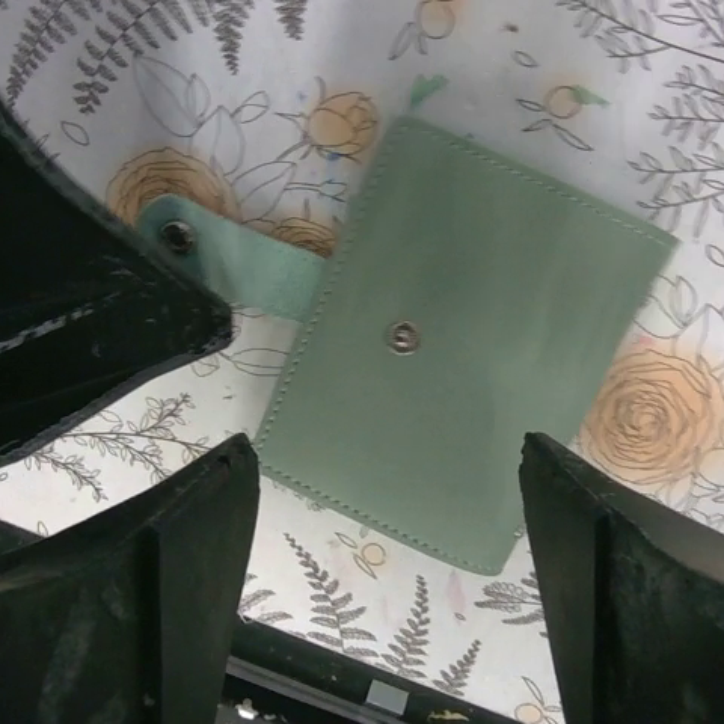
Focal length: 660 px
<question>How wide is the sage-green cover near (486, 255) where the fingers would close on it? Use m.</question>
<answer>0.081 m or so.</answer>
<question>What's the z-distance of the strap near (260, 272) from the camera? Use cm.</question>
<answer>18.6 cm from the camera.</answer>
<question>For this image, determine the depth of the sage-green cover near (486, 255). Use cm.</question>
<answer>Depth: 17.4 cm.</answer>
